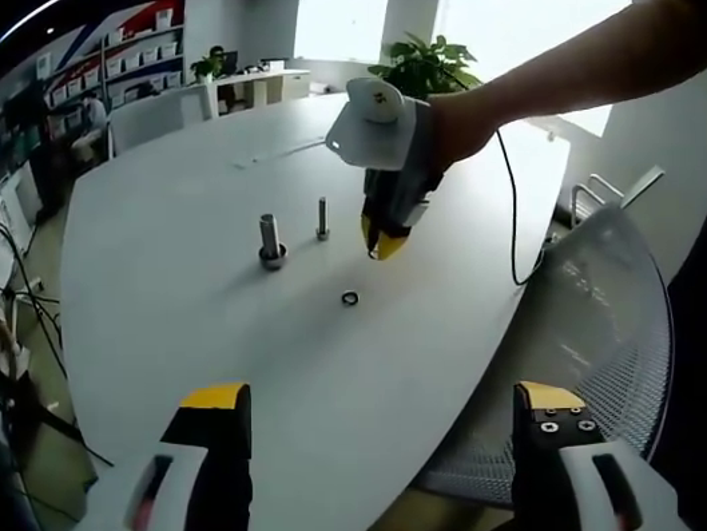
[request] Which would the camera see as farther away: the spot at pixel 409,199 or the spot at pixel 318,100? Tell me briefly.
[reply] the spot at pixel 318,100
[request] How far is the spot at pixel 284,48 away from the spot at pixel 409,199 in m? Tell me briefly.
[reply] About 4.526 metres, straight-line.
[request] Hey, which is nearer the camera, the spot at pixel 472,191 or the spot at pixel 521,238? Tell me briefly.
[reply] I'd say the spot at pixel 521,238.
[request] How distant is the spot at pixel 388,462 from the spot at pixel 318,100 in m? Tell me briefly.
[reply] About 1.364 metres apart.
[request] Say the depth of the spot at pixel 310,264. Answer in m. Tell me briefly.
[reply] Roughly 0.348 metres from the viewpoint.
